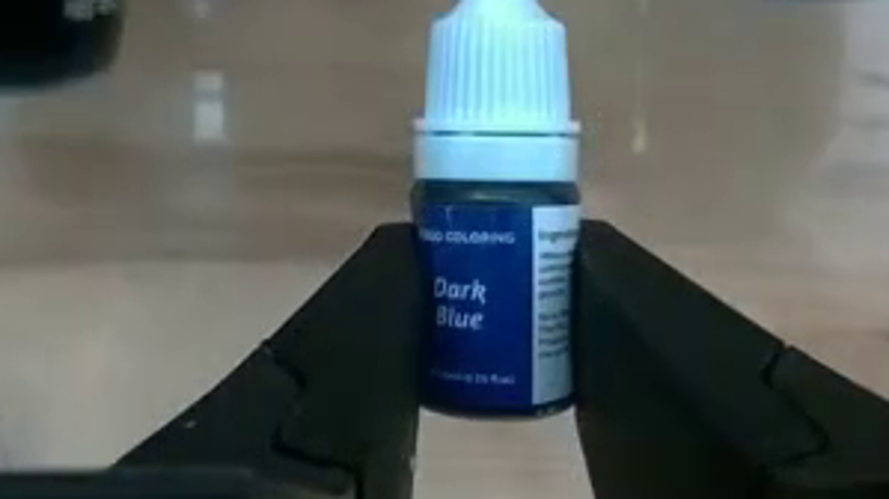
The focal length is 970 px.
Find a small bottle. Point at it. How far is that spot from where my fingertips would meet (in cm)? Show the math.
Where the fingertips would meet: pixel (512, 279), depth ≈ 10.9 cm
Small bottle: pixel (495, 135), depth ≈ 9.6 cm
Forward = object depth − fingertip depth = 9.6 − 10.9 = -1.3 cm
Right of the fingertips ≈ -0.3 cm
Down from the fingertips ≈ -1.6 cm
Straight-line distance = √(forward² + right² + down²) = √((-1.3)² + (-0.3)² + (-1.6)²) = 2.1 cm
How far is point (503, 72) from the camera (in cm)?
9.8
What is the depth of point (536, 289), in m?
0.093
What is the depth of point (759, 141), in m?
0.125
